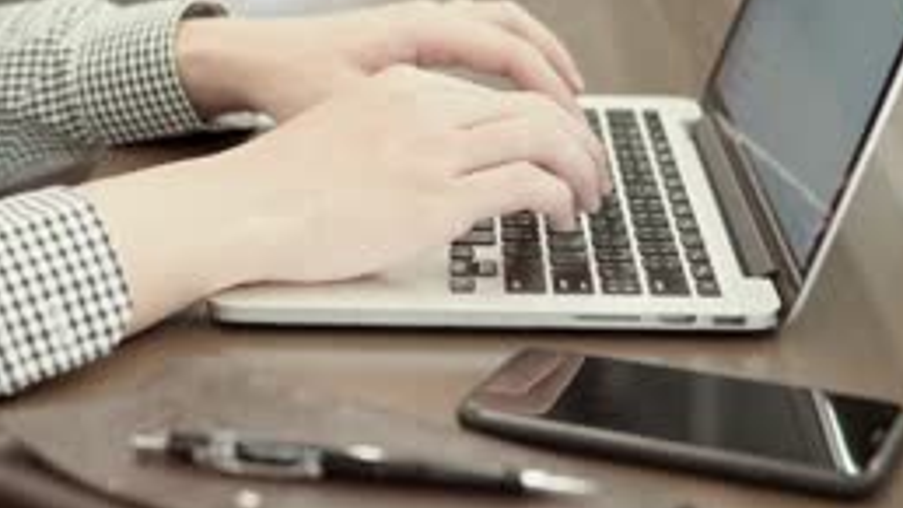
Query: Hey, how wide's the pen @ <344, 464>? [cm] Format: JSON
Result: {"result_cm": 1.0}
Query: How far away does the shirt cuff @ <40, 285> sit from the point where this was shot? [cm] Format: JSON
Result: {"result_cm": 117.7}
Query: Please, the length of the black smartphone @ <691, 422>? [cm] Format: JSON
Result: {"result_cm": 14.5}
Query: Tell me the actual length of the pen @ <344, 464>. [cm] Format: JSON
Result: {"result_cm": 14.7}
